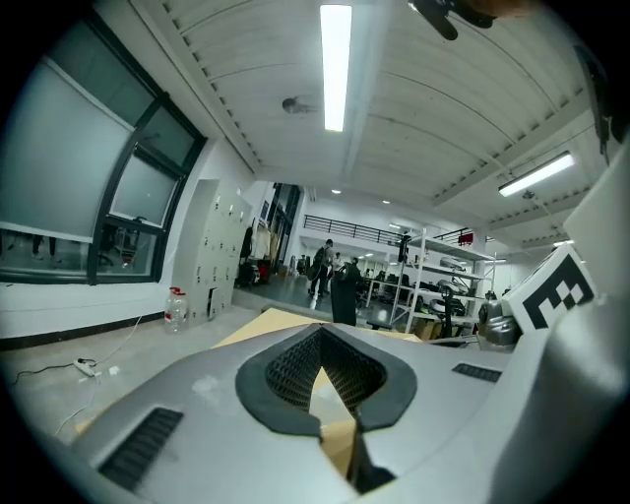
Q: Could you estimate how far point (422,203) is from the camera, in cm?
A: 253.6 cm
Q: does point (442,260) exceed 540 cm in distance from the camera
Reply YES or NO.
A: NO
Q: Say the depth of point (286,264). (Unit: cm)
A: 475.6 cm
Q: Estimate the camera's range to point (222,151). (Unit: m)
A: 1.753 m
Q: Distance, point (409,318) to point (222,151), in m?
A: 3.716 m
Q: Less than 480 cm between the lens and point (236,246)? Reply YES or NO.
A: YES
